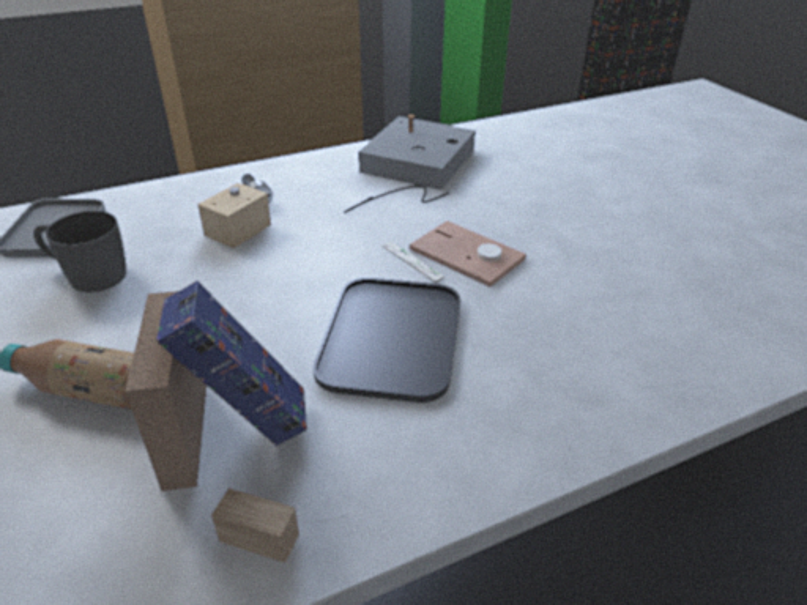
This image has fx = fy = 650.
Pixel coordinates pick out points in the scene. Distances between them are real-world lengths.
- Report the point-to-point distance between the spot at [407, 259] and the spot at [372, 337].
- 6 in
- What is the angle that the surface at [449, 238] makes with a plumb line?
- 89 degrees
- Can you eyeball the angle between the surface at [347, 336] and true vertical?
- 90 degrees
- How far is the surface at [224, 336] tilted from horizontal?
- 61 degrees
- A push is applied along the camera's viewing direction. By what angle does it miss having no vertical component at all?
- 38 degrees
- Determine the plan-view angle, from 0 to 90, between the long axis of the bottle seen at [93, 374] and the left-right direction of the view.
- 13 degrees
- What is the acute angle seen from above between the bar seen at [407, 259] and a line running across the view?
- 50 degrees
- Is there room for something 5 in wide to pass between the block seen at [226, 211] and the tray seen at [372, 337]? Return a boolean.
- true
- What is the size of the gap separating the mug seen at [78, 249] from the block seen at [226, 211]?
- 4 in
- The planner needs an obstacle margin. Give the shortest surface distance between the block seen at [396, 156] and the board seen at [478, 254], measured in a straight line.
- 4 in
